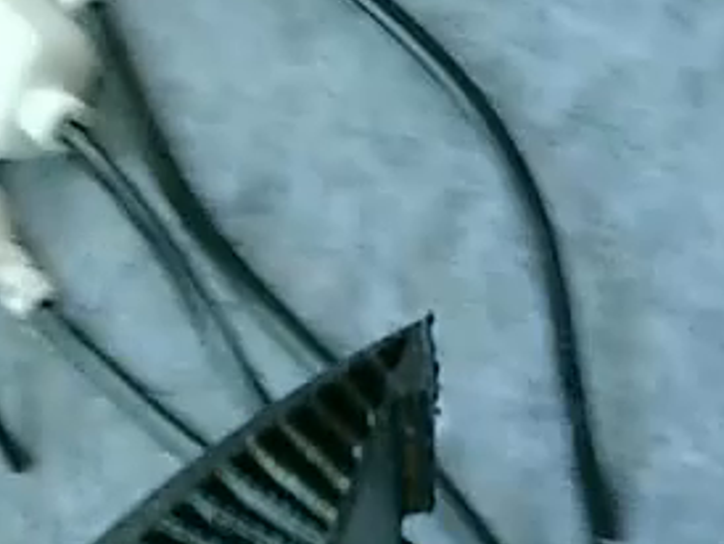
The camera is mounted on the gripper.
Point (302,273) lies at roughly 214 mm from the camera.
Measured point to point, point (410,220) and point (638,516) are 60 mm apart.
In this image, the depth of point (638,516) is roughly 182 mm.
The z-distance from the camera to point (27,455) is 260 mm.
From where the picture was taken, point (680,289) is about 174 mm away.
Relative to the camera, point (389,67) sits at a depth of 200 mm.
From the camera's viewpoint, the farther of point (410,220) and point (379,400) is point (410,220).
